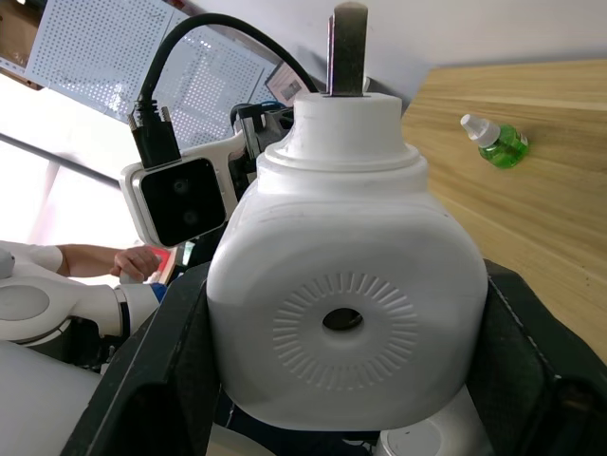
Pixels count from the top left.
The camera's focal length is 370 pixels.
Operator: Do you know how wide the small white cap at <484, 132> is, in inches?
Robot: 1.0 in
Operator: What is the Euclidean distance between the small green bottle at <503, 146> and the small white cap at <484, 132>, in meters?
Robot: 0.030 m
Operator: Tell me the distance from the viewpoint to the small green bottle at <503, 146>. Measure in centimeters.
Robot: 41.1 cm
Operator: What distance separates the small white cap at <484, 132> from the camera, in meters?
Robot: 0.403 m
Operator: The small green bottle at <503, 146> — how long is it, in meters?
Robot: 0.082 m
